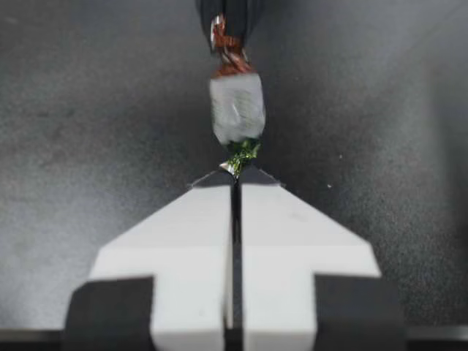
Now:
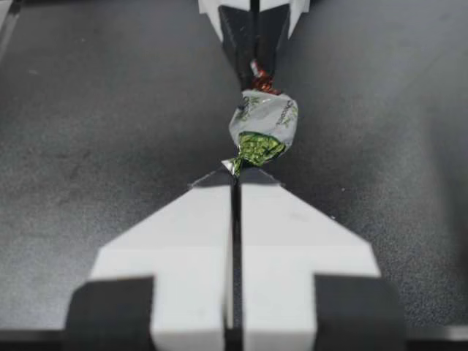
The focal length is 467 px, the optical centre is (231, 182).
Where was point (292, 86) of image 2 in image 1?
[290, 43]
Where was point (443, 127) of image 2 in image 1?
[447, 92]
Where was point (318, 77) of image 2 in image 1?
[317, 34]
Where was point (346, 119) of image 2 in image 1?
[346, 81]
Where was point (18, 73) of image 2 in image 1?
out of view
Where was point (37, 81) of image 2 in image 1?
[15, 31]
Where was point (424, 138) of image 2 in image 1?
[427, 103]
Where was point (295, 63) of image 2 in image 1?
[293, 18]
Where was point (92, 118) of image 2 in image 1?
[75, 73]
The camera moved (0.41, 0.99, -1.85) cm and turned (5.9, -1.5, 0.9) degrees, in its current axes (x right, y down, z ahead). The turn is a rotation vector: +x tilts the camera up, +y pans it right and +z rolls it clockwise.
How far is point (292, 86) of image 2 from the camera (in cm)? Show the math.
Match in image 1: (290, 43)
Lens distortion: small
Without the rotation = (290, 43) rotated by (-5.9, 1.5, -0.9) degrees = (299, 93)
Shift in x = 299 - 292 = 7 px, too small to triangulate
Depth by eye ~ 45.6 cm
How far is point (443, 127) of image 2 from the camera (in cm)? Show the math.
Match in image 1: (447, 92)
Lens distortion: small
Without the rotation = (447, 92) rotated by (-5.9, 1.5, -0.9) degrees = (458, 137)
Shift in x = 458 - 443 = 15 px
Pixels from centre = 458 - 231 = 227 px
Depth = (focal length * move right - pixels from centre * move ahead) / shift = (467 * 0.41 - 227 * (-1.85)) / 15 = (191.47 - (-419.95)) / 15 = 611.42 / 15 = 40.8 cm
